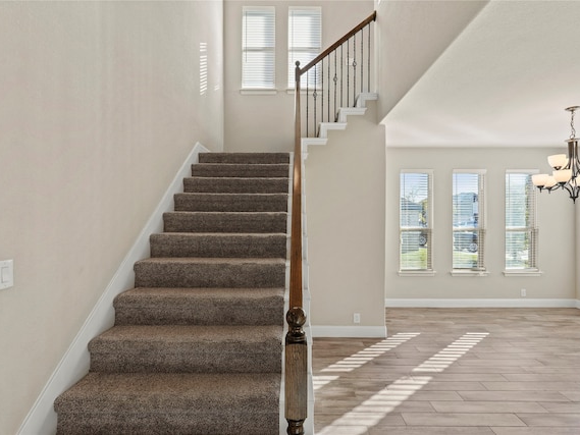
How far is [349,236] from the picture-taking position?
5.21 metres

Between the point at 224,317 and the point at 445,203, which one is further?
the point at 445,203

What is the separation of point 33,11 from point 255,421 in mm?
2155

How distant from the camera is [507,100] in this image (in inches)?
158

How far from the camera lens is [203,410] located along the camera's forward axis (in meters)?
1.99

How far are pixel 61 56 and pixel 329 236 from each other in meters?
3.68

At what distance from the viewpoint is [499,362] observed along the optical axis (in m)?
4.27

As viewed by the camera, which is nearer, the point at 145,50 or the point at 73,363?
the point at 73,363

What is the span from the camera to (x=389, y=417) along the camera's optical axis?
311cm

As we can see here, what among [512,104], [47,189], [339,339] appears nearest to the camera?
[47,189]

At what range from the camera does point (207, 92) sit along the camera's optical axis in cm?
531

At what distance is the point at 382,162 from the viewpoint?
5.16 meters

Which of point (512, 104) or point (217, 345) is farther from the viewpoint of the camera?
point (512, 104)

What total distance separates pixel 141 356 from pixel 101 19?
2006mm

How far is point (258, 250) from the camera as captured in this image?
3.24 metres

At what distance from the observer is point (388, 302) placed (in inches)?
270

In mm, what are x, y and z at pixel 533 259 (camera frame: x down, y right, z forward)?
(707, 4125, 6932)

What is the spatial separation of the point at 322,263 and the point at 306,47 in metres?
3.31

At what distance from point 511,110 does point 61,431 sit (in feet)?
15.7

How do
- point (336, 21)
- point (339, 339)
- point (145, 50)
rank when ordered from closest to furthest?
point (145, 50), point (339, 339), point (336, 21)

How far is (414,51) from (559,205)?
4.95 metres

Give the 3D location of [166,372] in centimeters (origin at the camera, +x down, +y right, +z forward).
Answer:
(86, -68, 230)

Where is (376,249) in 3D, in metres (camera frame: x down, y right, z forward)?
(0.40, 1.09, 5.17)
